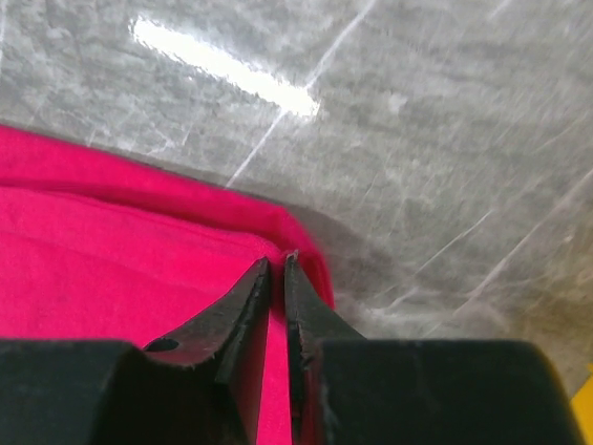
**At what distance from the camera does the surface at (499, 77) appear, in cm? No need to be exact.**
About 16 cm.

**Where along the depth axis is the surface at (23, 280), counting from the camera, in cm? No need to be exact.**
About 24 cm.

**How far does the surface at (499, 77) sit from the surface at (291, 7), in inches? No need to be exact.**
About 4 in.

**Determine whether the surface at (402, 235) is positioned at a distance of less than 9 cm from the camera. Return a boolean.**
False

